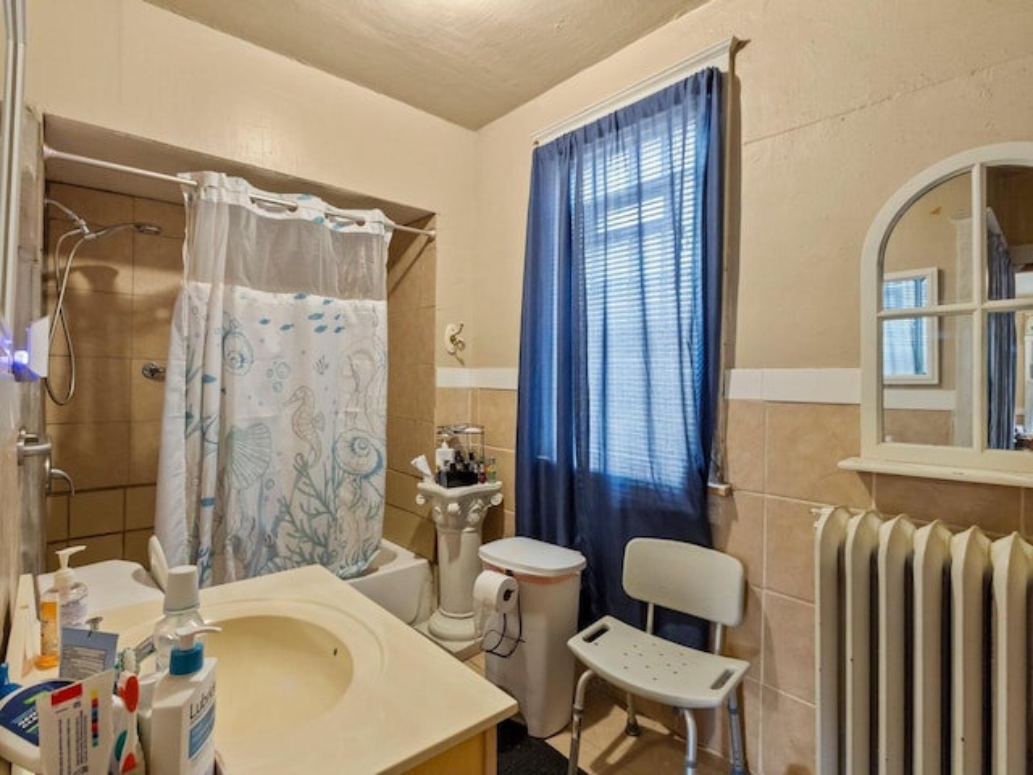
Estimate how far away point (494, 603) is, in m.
1.665
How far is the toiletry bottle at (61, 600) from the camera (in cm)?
73.3
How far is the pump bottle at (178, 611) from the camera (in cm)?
66.2
